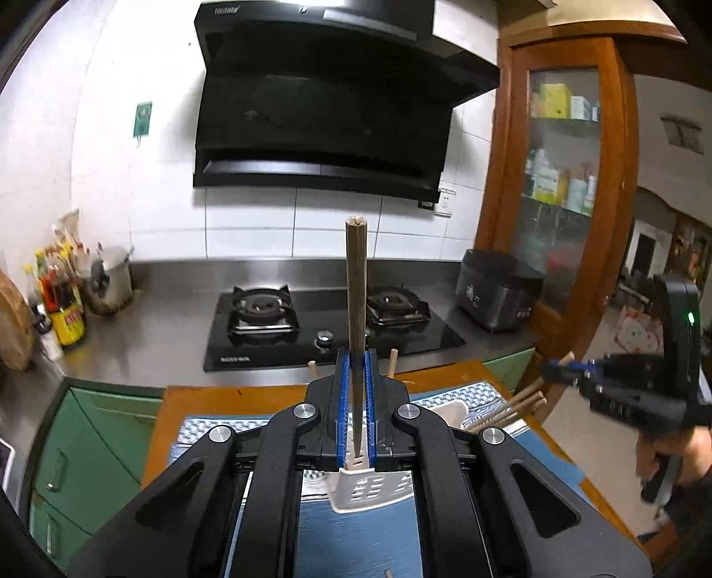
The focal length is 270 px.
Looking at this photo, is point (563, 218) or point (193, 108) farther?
point (563, 218)

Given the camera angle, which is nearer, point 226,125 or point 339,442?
point 339,442

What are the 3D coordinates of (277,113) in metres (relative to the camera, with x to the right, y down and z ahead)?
(-0.249, -0.537, 0.697)

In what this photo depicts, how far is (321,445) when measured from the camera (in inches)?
2.72

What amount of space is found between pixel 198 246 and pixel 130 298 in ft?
1.089

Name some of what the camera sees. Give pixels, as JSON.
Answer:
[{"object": "dark chopstick", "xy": [356, 285]}]

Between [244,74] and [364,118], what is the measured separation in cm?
42.6

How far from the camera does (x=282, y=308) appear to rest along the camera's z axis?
2.551 feet

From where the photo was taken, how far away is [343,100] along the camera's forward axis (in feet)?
2.422

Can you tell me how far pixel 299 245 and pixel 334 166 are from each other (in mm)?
318

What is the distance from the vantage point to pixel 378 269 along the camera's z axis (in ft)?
3.650

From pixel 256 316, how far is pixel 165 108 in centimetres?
80.5

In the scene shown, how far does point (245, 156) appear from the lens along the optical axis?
763mm

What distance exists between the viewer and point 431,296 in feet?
3.656

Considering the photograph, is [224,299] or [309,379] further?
[224,299]

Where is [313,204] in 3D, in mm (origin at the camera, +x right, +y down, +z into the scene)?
(-164, -301, 948)

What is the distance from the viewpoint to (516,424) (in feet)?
1.492

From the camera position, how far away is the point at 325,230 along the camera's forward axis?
100.4cm
